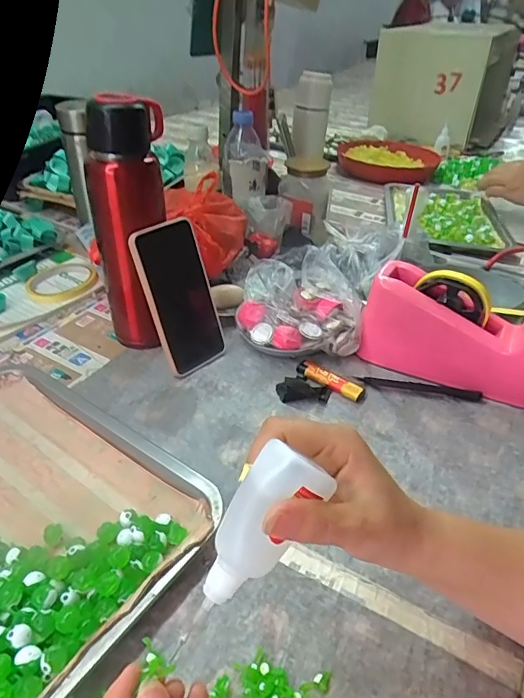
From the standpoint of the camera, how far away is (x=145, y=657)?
1.040 ft

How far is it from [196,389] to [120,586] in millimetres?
223

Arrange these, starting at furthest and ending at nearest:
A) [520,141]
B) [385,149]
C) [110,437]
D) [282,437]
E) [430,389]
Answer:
[520,141]
[385,149]
[430,389]
[110,437]
[282,437]

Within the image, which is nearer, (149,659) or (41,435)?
(149,659)

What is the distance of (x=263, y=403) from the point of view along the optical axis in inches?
20.15

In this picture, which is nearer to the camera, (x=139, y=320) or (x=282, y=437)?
(x=282, y=437)

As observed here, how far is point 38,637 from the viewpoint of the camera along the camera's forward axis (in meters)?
0.311

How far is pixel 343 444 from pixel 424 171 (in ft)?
3.170

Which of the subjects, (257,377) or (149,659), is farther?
(257,377)

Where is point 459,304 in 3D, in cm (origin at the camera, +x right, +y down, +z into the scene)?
(21.0, -4.7, 51.4)

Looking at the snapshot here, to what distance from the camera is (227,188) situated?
0.773 metres

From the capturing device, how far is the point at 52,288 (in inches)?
26.64

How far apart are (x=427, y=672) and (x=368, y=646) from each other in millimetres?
39

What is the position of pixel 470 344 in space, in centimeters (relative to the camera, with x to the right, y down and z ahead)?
(21.8, -0.5, 50.4)

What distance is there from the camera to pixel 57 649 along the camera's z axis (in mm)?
299

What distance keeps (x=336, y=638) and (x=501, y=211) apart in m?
0.849

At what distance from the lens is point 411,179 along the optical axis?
1.048 meters

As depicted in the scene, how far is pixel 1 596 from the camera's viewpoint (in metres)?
0.328

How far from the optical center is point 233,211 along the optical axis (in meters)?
0.660

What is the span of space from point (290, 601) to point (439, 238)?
633mm

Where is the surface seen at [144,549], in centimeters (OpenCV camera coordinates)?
(-8.8, 15.1, 36.4)

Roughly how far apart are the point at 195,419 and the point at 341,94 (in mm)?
1843

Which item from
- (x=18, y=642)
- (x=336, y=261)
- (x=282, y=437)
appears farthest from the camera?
(x=336, y=261)
